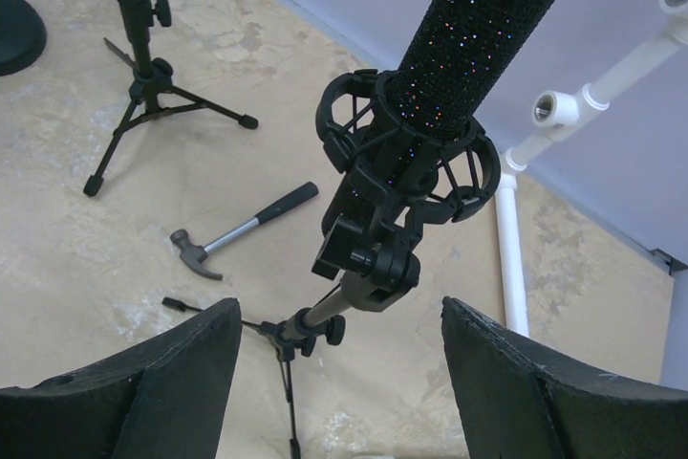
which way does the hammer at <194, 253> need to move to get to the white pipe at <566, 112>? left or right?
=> Right
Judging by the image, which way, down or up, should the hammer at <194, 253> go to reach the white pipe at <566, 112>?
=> Up
